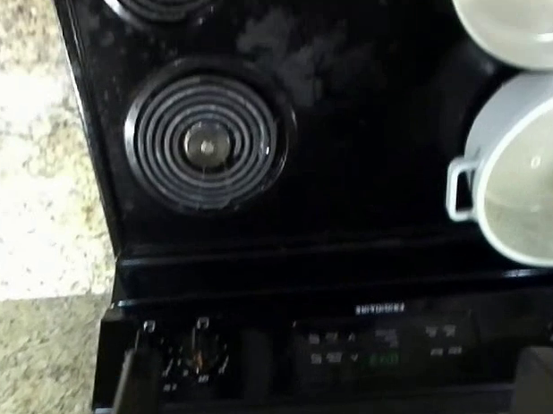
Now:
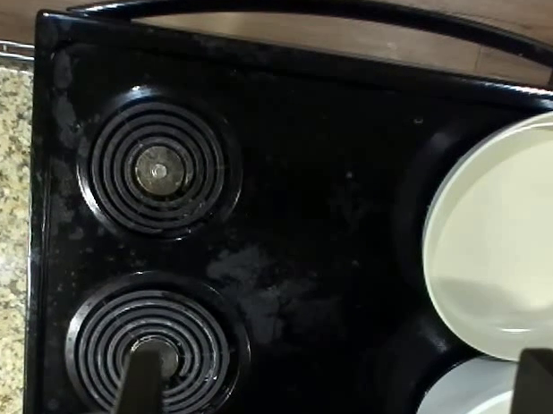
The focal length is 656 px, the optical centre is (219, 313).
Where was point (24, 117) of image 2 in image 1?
out of view
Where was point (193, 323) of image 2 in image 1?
[235, 102]
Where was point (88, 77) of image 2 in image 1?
out of view
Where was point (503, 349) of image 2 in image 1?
[546, 58]
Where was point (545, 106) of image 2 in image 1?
out of view
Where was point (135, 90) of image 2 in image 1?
out of view
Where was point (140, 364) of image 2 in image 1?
on the gripper
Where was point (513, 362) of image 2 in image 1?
out of view
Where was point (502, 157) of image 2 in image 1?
out of view
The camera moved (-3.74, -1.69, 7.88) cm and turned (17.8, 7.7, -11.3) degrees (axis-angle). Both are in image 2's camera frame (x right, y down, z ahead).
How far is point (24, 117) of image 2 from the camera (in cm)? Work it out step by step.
Match in image 1: out of view, so can't triangulate
Depth by eye ≈ 75.8 cm
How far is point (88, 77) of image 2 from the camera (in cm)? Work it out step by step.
Match in image 1: out of view, so can't triangulate
Depth by eye ≈ 69.9 cm
